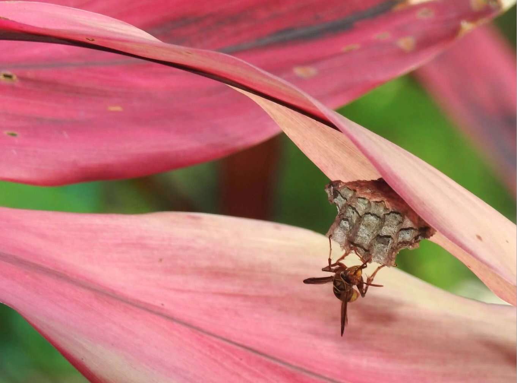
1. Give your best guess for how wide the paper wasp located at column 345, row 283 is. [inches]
0.8in
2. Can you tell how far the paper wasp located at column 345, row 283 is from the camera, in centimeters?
20.8cm
